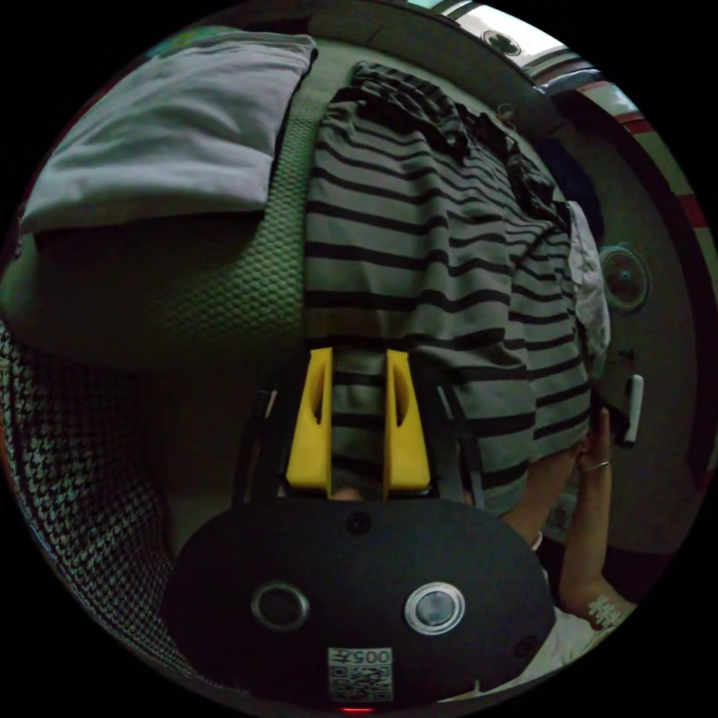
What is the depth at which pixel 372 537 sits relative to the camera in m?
0.043

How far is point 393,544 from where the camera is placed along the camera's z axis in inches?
1.64

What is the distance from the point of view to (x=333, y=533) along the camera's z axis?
0.144 feet

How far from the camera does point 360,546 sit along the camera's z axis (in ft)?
0.135

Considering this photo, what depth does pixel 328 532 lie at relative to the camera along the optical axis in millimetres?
44

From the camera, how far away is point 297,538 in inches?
1.65
